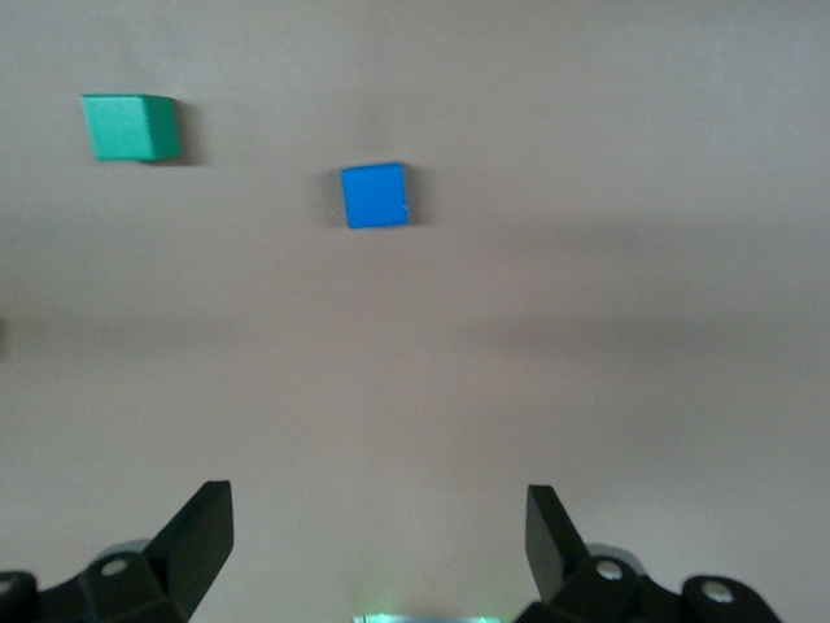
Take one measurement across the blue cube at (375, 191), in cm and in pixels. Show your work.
True size ~ 5.0 cm
Opposite edges: (373, 165), (379, 227)
Size in the image = sqrt((379 - 373)**2 + (227 - 165)**2) = 62 px
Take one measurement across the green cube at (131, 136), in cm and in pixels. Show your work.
True size ~ 4.9 cm
Opposite edges: (131, 94), (131, 160)
Size in the image = 160 - 94 = 66 px
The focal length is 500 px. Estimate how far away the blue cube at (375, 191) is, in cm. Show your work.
Distance = focal length * true size / size in the image = 500 * 5.0 / 62 = 40.3 cm
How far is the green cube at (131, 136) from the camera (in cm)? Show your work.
Distance = focal length * true size / size in the image = 500 * 4.9 / 66 = 37.1 cm
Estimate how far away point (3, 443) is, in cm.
54.5
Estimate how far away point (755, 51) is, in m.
0.421
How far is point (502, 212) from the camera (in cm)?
46.5
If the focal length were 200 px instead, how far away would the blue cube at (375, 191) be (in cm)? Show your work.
Distance = focal length * true size / size in the image = 200 * 5.0 / 62 = 16.1 cm
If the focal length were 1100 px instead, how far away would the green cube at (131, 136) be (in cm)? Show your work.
Distance = focal length * true size / size in the image = 1100 * 4.9 / 66 = 81.7 cm
